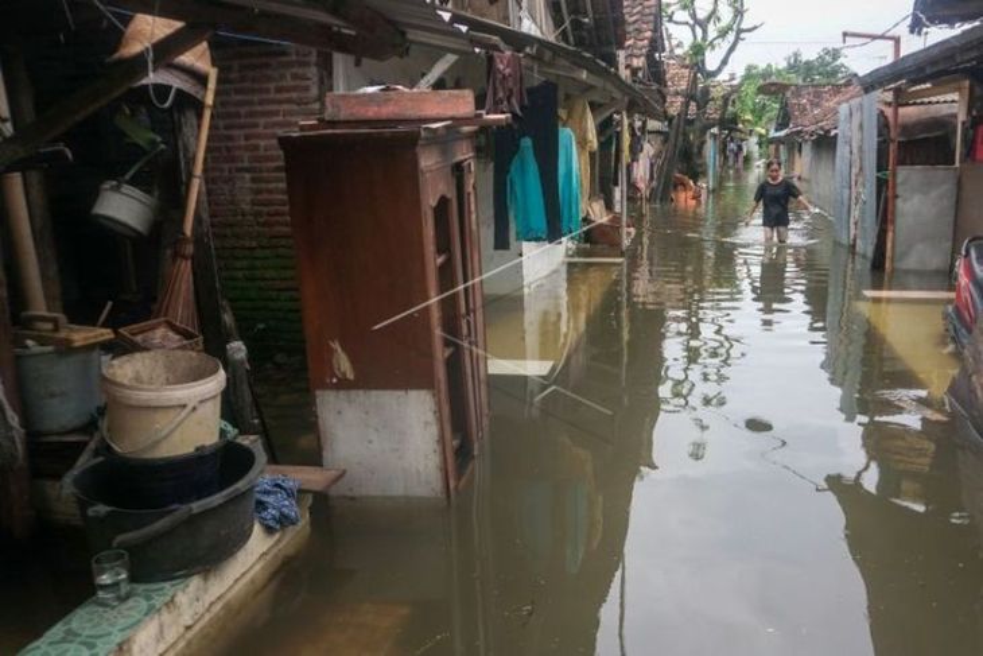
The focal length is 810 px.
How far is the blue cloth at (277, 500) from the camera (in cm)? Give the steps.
Endpoints: (276, 475), (276, 532)
Actual span ~ 33.4 cm
Apparent span = 532 - 475 = 57 px
Distance from the camera = focal length * actual span / apparent span = 810 * 33.4 / 57 = 474.6 cm
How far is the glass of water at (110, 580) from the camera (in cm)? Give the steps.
Endpoints: (111, 549), (111, 605)
Actual span ~ 25.5 cm
Apparent span = 605 - 549 = 56 px
Distance from the camera = focal length * actual span / apparent span = 810 * 25.5 / 56 = 368.8 cm
